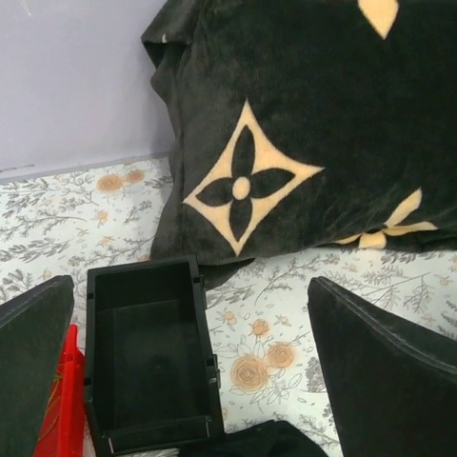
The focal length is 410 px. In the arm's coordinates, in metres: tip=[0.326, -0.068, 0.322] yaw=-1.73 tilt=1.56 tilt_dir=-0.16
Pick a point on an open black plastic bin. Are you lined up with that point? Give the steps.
Open black plastic bin: pixel (153, 362)
Going straight down, the gripper lands: below the picture
Error right in the picture ≈ -0.068 m
Error up in the picture ≈ 0.096 m
Picture right, in the arm's axes = (cos(yaw), sin(yaw)) = (cos(-1.73), sin(-1.73)) = (-0.159, -0.987)
Picture up, in the arm's axes = (-sin(yaw), cos(yaw)) = (0.987, -0.159)
Move = error right × picture right + error up × picture up = -0.068 × (-0.159, -0.987) + 0.096 × (0.987, -0.159) = (0.106, 0.052) m
Goal = tip + move = (0.326, -0.068) + (0.106, 0.052) = (0.432, -0.016) m
Length of the move = √(0.106² + 0.052²) = 0.118 m
Lined up (within 0.02 m)? 0.118 ≥ 0.02, so no
